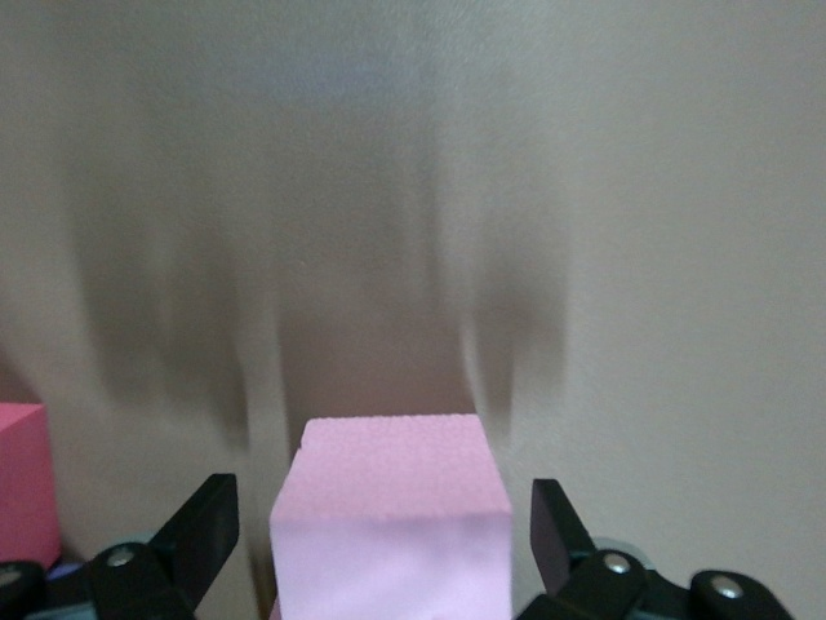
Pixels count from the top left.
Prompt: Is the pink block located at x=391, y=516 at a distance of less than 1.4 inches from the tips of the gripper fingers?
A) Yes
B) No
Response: B) No

